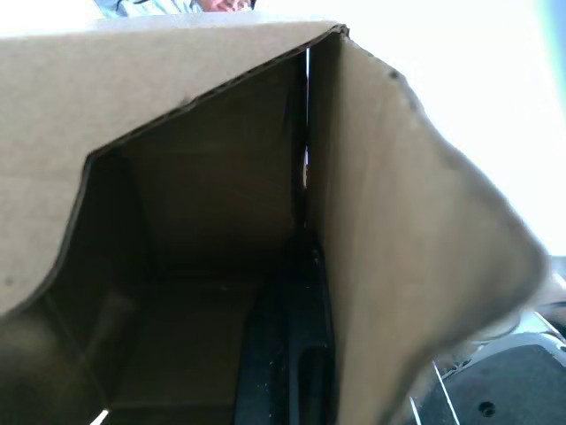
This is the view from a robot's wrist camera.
The spot at pixel [458, 288] vs the spot at pixel [289, 307]: is the first one farther from the camera? Format: JSON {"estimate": false}
distance the spot at pixel [289, 307] and the spot at pixel [318, 328]
Report lengths in mm. Format: JSON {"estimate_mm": 7}
How far off is the spot at pixel [459, 186] from whoever took this picture? Report lengths in mm. Format: JSON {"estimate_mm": 41}
